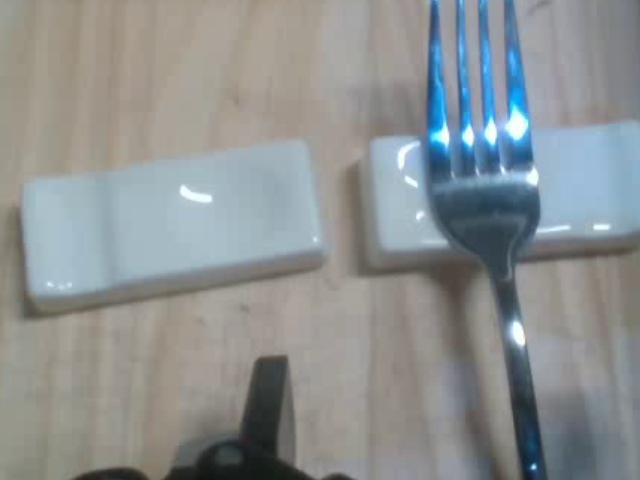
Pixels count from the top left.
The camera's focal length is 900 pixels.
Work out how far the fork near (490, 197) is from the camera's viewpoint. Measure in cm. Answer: 22.6 cm
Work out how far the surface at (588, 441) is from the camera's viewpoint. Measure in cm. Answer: 23.3 cm
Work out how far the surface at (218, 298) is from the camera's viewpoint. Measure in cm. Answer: 24.0 cm
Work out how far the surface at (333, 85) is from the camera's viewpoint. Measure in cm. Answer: 25.8 cm
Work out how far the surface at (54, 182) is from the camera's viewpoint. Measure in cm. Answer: 23.0 cm
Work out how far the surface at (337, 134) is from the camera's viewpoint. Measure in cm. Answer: 25.4 cm
